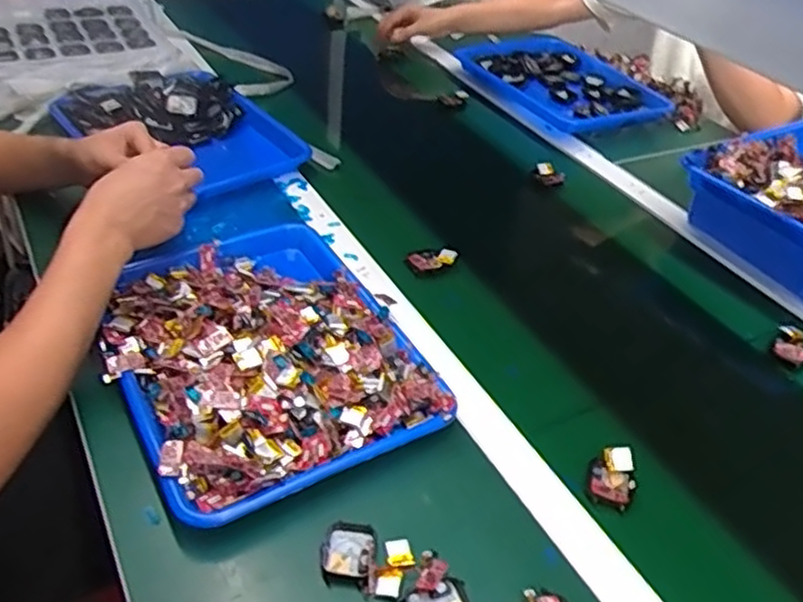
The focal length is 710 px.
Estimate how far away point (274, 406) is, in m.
0.637
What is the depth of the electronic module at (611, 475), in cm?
59.9
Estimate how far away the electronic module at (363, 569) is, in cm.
52.8
